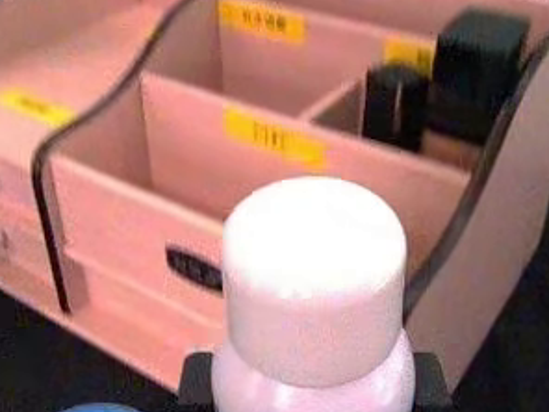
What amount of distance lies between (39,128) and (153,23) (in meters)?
0.134

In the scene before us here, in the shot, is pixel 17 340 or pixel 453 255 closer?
pixel 453 255

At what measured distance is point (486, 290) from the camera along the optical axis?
31.4 centimetres

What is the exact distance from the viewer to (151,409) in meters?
0.315

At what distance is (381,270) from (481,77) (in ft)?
0.537

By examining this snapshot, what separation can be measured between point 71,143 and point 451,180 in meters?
0.158

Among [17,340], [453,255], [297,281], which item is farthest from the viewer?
[17,340]

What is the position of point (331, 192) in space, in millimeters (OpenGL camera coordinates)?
(10, 3, -131)

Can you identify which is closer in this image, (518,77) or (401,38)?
(518,77)

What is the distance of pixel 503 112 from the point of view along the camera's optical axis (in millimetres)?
260

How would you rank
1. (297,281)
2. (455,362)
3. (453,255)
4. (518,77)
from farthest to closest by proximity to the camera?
(455,362) → (518,77) → (453,255) → (297,281)

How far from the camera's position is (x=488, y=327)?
0.346 meters

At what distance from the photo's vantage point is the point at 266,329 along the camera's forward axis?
125 mm

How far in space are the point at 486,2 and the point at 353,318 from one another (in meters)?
0.255

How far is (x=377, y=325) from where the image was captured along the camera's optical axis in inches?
5.00

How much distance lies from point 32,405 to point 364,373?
0.746 feet

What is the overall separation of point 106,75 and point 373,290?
0.295m

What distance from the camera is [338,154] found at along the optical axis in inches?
11.30

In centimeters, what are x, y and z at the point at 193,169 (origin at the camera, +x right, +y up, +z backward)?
(-3.8, 1.7, -34.3)

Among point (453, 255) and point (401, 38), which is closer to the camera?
point (453, 255)

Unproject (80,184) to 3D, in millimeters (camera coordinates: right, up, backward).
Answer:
(-79, 9, -297)

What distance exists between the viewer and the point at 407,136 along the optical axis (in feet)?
0.976

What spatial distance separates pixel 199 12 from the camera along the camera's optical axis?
351 mm
